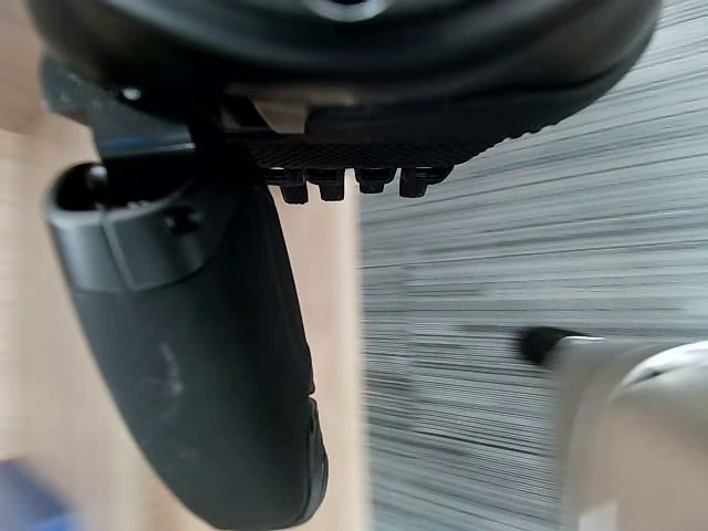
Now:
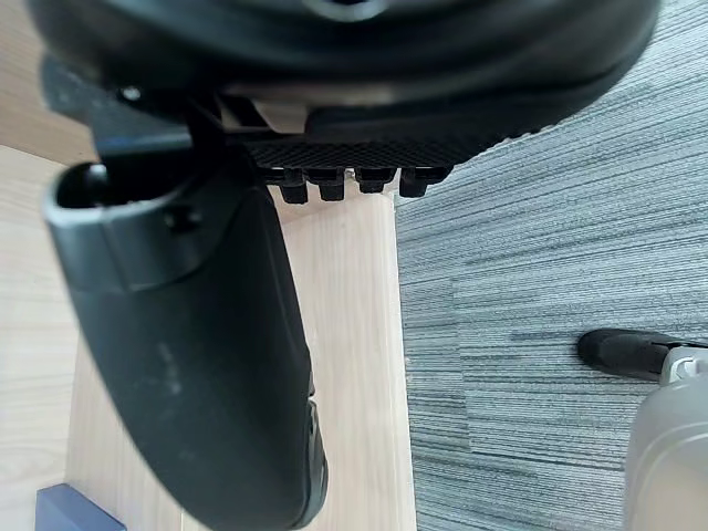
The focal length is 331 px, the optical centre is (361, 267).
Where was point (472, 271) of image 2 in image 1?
[424, 261]
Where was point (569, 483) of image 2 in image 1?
[502, 465]
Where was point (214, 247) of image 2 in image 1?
on the gripper
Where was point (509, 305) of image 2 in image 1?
[457, 297]
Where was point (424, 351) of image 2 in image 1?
[376, 335]
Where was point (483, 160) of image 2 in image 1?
hidden
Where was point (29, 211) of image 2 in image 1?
out of view
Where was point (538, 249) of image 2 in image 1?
[486, 245]
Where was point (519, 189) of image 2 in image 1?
[475, 183]
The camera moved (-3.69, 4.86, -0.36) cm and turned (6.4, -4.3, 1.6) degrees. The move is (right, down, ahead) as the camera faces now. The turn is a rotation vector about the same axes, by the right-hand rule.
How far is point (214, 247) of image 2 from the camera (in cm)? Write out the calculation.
In image 1: it moves with the camera, so can't triangulate
Depth by eye ≈ 5.0 cm
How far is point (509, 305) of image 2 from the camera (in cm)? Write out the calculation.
In image 1: (457, 297)
Lens distortion: small
With the camera's turn undone = (457, 297) rotated by (-6.4, 4.3, -1.6) degrees = (488, 333)
Shift in y = 333 - 305 = 28 px
Pixels from centre = 333 - 267 = 66 px
Depth = (focal length · move down - pixels from centre · move ahead) / shift = (331 · 4.86 - 66 · (-0.36)) / 28 = (1608.66 - (-23.76)) / 28 = 1632.42 / 28 = 58.3 cm
